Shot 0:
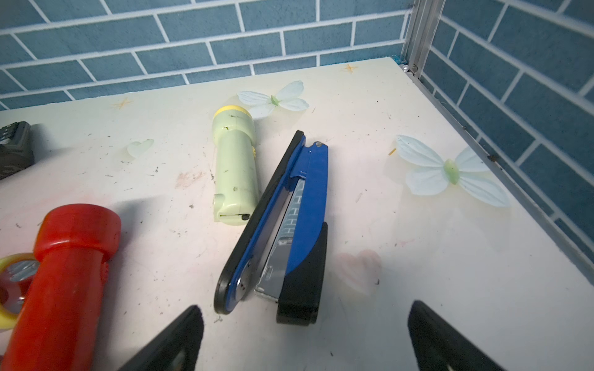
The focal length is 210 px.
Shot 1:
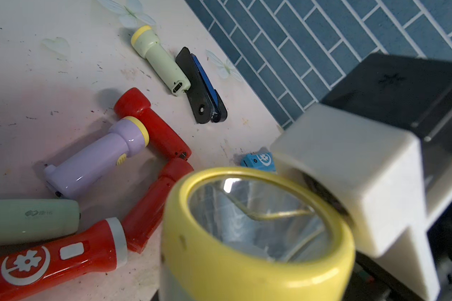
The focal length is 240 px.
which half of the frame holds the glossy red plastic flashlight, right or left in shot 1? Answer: left
